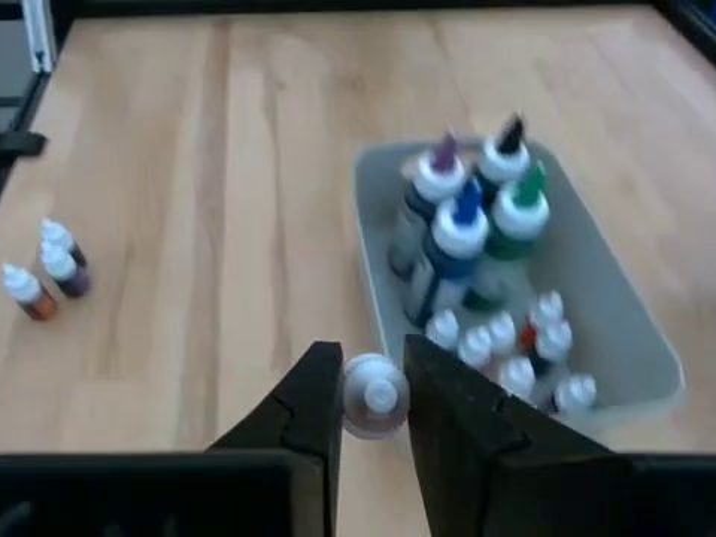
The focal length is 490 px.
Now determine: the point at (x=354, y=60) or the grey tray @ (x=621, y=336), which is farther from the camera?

point at (x=354, y=60)

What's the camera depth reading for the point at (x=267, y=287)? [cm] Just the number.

34.9

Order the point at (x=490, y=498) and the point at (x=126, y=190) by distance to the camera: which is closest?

point at (x=490, y=498)

